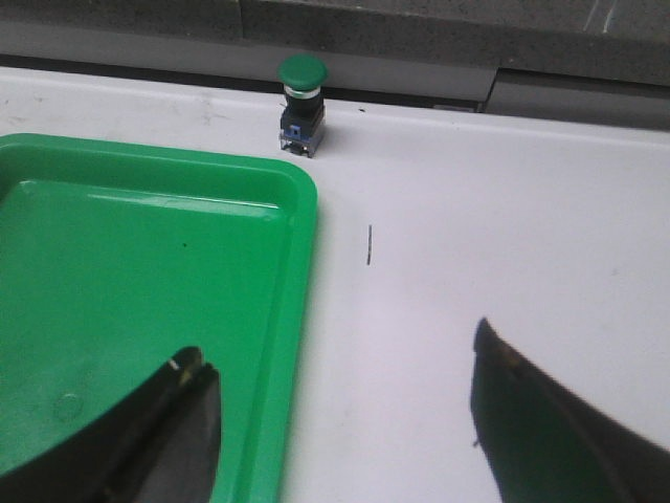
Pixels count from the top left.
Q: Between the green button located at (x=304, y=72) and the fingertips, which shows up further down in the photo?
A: The fingertips.
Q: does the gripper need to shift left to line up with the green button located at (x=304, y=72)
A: Yes.
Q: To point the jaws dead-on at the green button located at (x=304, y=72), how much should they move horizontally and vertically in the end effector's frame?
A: 1.0 in left, then 2.0 in up.
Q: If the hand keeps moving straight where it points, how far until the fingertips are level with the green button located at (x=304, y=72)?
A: 12.5 in.
